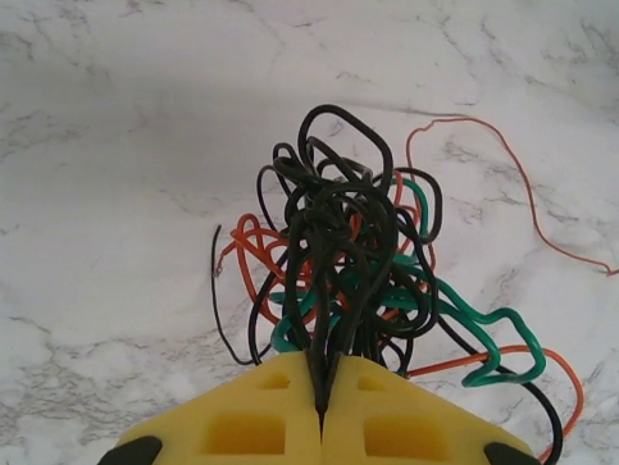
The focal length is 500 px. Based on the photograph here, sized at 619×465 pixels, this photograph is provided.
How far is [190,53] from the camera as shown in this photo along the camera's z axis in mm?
298

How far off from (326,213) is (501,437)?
0.223 ft

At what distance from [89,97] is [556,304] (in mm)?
339

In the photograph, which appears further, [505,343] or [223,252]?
[505,343]

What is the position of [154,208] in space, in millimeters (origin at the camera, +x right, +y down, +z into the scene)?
(-87, -14, 281)

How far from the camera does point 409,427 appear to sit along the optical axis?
7.2cm

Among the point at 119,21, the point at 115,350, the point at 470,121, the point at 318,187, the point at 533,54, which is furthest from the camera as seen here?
the point at 533,54

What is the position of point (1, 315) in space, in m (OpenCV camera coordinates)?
(-0.155, 0.042, 0.252)

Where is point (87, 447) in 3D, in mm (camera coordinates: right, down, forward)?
(-114, 111, 257)

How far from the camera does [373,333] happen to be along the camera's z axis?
0.126 metres

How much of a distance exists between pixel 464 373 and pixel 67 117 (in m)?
0.289

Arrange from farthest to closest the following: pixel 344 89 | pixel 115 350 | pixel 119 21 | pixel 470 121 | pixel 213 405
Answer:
pixel 470 121
pixel 344 89
pixel 119 21
pixel 115 350
pixel 213 405

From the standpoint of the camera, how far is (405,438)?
73mm

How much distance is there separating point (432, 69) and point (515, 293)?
16.9 centimetres

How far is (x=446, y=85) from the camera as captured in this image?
353mm

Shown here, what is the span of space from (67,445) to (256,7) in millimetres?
273

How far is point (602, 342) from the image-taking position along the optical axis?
14.56 inches

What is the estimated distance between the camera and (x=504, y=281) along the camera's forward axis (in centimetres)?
34.9

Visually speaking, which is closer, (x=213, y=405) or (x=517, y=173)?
(x=213, y=405)

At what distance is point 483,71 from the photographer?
0.365m

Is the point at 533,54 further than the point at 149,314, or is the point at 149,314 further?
the point at 533,54

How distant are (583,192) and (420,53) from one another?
0.167m

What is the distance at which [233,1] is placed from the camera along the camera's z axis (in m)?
0.311
